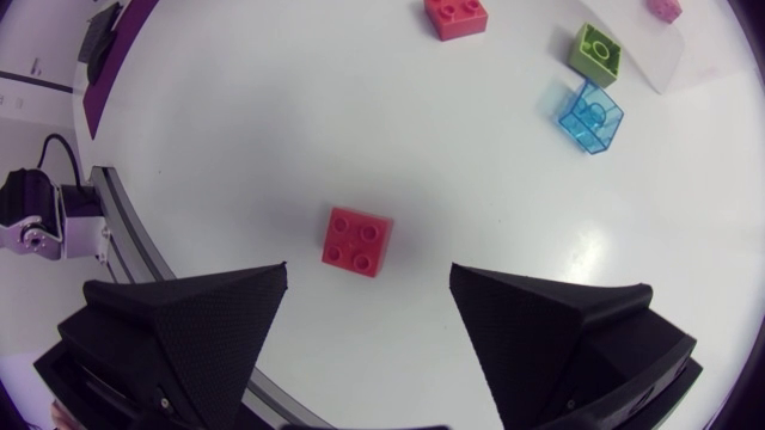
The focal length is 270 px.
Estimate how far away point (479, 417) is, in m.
0.14
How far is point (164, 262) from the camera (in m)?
0.20
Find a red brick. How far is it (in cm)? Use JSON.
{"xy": [357, 240], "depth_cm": 14.1}
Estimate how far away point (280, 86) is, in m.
0.18
